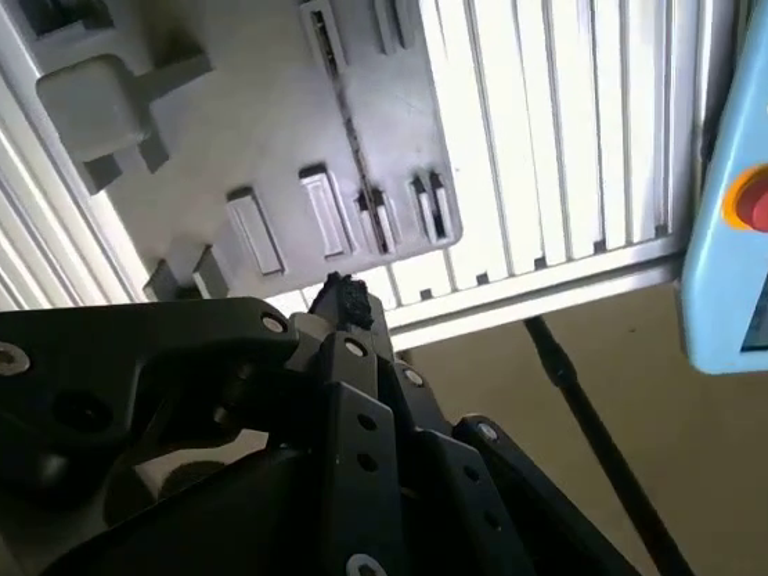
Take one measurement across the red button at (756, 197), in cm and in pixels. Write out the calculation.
Real span ≈ 2.9 cm
Edge pixels: (756, 176), (756, 230)
Apparent span = 230 - 176 = 54 px
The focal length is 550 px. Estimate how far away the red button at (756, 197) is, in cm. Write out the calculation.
Distance from the camera = focal length * real span / apparent span = 550 * 2.9 / 54 = 29.5 cm
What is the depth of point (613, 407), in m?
1.429
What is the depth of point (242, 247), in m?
0.355
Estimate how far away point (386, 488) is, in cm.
7.9
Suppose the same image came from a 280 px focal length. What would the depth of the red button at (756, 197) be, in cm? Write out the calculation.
Distance from the camera = focal length * real span / apparent span = 280 * 2.9 / 54 = 15.0 cm
